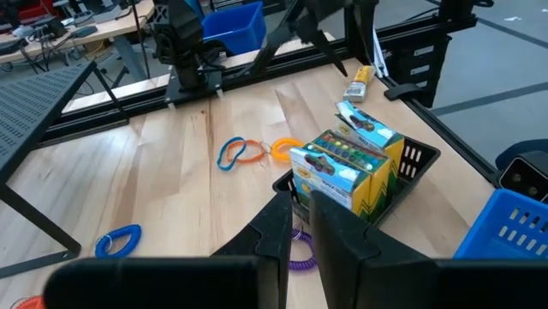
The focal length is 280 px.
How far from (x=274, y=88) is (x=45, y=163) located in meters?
0.472

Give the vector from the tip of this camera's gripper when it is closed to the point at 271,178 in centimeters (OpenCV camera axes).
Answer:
(-1.6, 1.0, 28.1)

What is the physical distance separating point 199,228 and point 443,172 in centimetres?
31.2

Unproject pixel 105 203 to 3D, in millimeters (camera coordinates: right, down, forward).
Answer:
(-258, 70, 416)

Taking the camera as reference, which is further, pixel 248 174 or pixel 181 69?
pixel 181 69

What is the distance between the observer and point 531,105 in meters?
1.573

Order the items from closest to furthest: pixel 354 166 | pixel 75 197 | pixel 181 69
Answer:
pixel 354 166
pixel 75 197
pixel 181 69

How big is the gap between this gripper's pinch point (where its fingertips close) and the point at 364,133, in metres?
0.176

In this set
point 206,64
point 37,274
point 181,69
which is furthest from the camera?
point 206,64

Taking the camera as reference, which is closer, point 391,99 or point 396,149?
point 396,149

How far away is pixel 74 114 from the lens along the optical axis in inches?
24.44

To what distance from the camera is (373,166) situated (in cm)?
23.7

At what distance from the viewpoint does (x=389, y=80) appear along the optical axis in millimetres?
517

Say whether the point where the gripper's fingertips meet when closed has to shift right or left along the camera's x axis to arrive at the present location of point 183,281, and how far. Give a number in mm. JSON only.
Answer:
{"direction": "left", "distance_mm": 22}

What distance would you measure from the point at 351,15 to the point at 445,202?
0.415 m

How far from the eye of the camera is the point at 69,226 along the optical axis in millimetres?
397

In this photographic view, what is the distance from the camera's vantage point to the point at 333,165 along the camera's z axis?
232 millimetres

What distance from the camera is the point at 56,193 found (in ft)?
1.503

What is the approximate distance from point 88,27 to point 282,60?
1625 mm

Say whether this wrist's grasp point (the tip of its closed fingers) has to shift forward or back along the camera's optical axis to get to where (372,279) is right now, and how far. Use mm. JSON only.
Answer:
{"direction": "back", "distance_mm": 56}

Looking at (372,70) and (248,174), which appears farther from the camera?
(372,70)

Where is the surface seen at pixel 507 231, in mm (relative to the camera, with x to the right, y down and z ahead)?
(218, 70, 258)

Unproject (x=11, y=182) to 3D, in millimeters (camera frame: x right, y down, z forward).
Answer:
(-490, 46, 508)

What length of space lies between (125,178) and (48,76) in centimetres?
22.3

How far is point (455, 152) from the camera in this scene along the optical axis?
361 mm

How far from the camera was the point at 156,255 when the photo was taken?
0.333 meters

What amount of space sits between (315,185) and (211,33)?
6.600 ft
